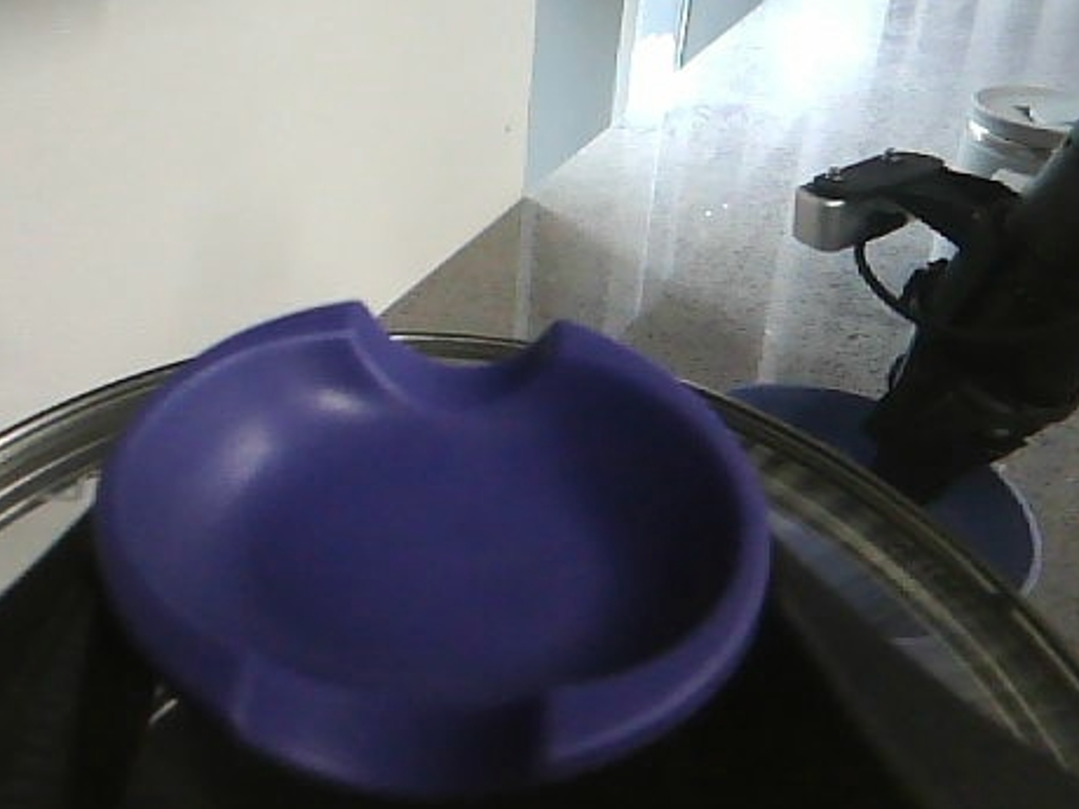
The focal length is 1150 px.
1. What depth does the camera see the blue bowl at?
Around 109 millimeters
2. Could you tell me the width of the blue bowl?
Around 57 millimeters
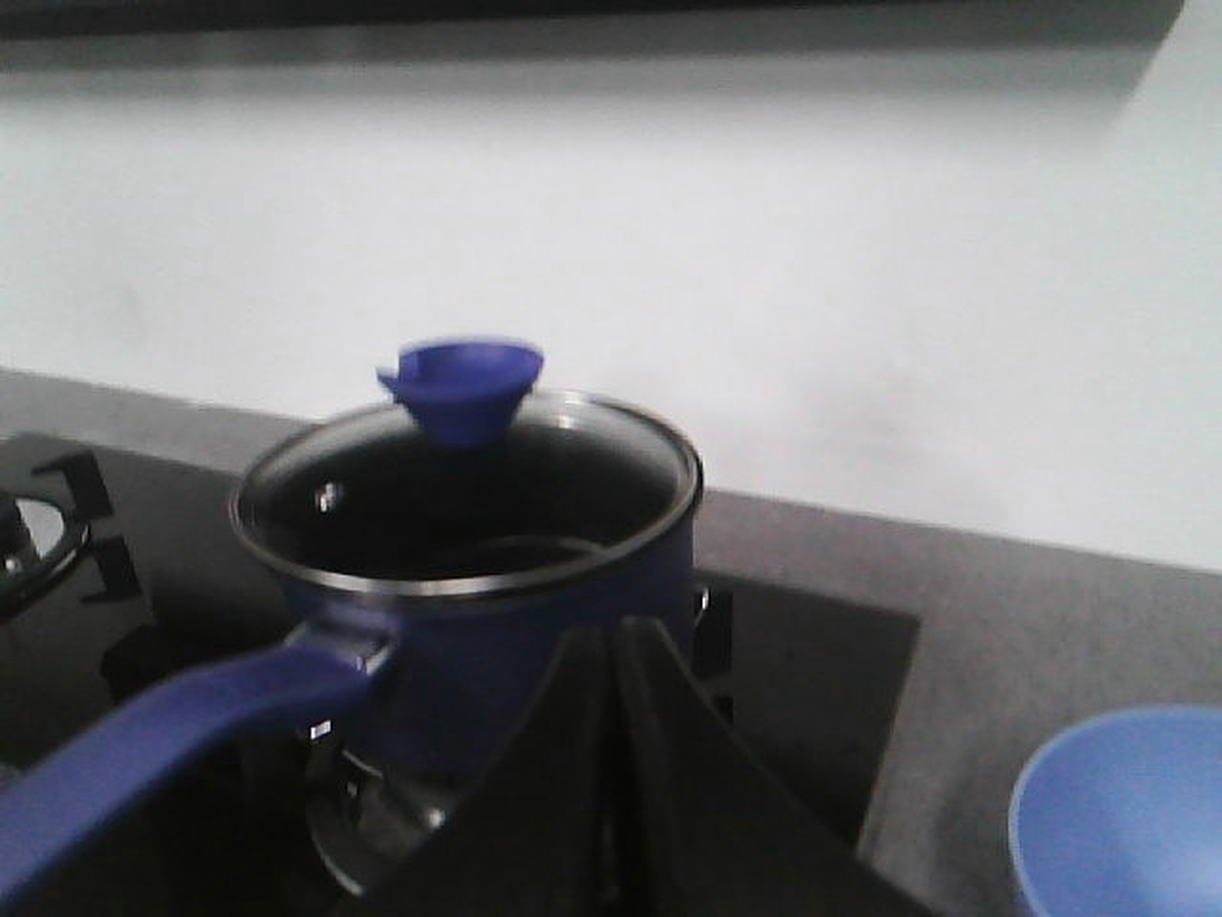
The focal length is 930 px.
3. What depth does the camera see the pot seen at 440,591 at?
Around 282 millimeters
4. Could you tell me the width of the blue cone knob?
Around 46 millimeters
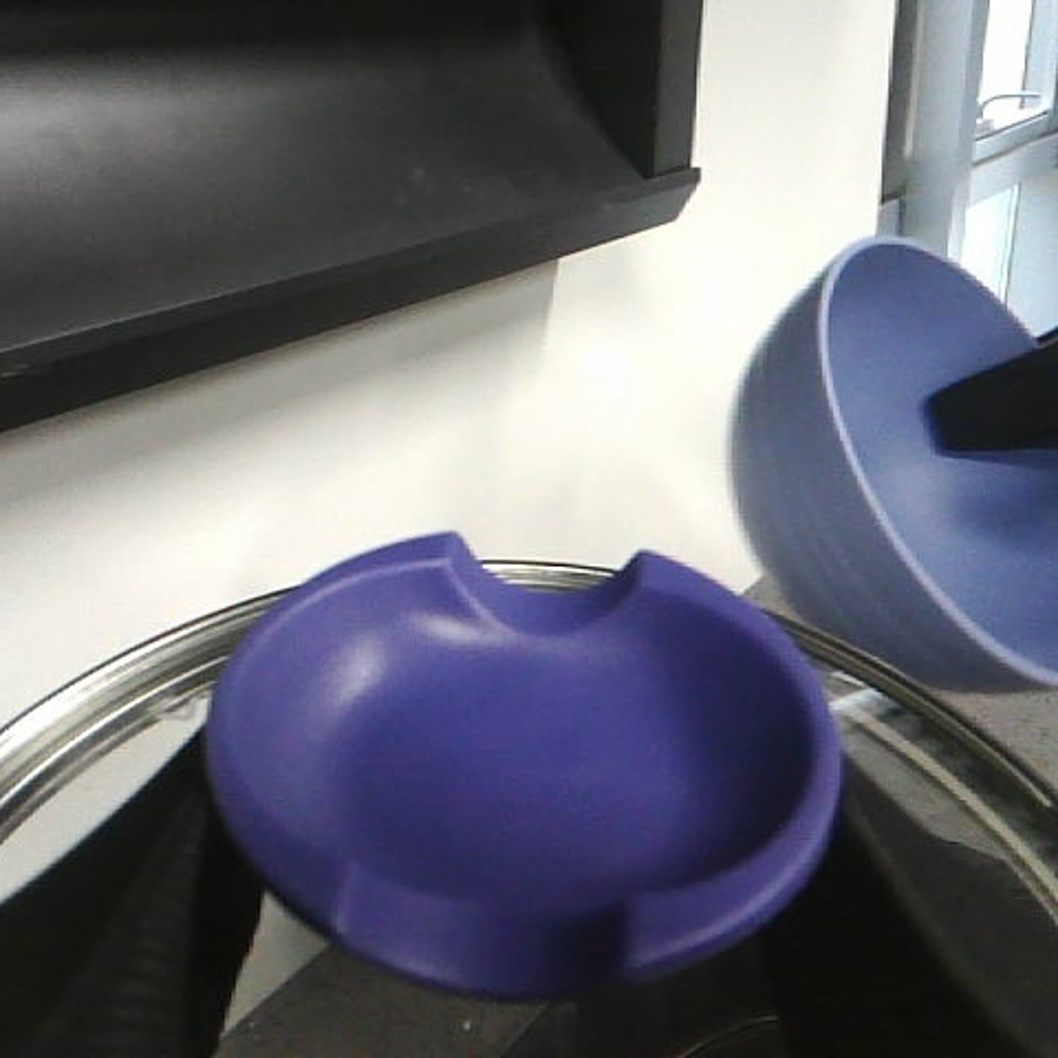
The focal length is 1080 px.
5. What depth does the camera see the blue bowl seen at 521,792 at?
Around 110 millimeters
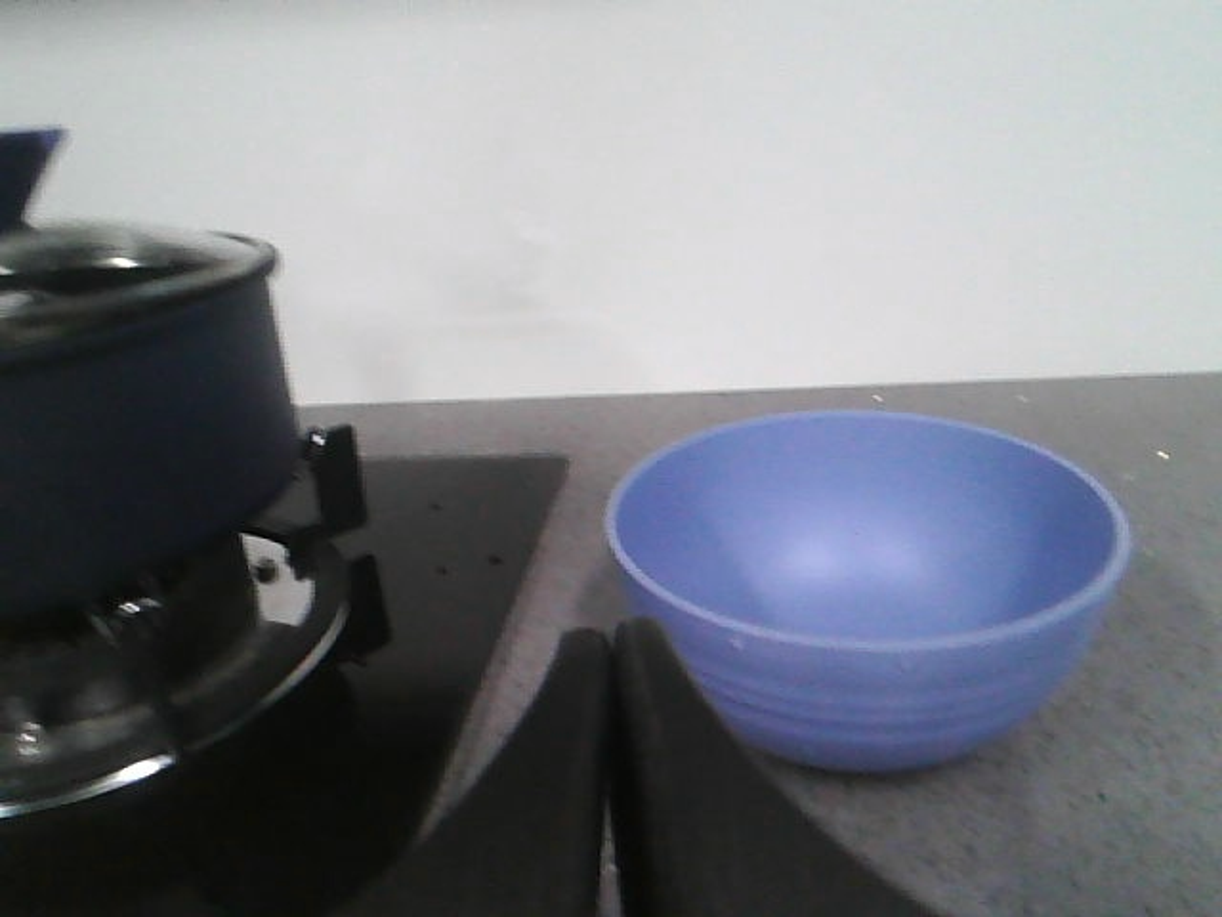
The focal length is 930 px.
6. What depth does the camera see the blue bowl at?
Around 346 millimeters
